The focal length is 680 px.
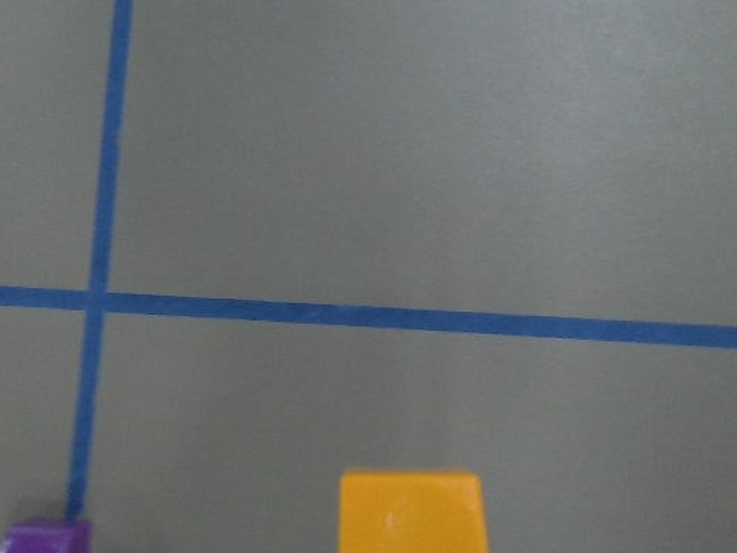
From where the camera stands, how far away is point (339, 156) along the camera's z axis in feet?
1.102

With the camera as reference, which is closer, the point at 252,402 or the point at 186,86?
the point at 252,402

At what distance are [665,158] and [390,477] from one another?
237mm

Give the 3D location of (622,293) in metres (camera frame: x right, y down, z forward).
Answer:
(0.117, 0.008, 0.314)

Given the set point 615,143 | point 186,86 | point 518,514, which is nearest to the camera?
point 518,514

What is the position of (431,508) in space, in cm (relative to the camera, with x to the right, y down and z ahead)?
(1.4, 5.1, 15.0)

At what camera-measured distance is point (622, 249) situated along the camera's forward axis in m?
0.317

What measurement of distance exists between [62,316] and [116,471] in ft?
0.267

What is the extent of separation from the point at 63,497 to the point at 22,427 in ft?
0.133

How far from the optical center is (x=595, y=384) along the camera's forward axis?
12.18 inches

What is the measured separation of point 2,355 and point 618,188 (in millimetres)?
311

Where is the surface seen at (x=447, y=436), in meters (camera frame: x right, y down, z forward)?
(0.036, 0.073, 0.312)

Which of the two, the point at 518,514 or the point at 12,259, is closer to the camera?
the point at 518,514

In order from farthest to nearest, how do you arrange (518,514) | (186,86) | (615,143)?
(186,86) > (615,143) > (518,514)

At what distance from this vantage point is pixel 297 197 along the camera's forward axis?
13.18 inches

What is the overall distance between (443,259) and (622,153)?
0.098m

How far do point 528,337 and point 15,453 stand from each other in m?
0.254

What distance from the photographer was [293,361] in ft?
1.062

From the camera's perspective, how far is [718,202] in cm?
31.6

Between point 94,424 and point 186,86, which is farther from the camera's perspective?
point 186,86

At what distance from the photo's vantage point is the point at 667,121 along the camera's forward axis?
0.324 metres

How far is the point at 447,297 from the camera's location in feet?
1.053

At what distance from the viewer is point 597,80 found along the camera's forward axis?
33.0 centimetres
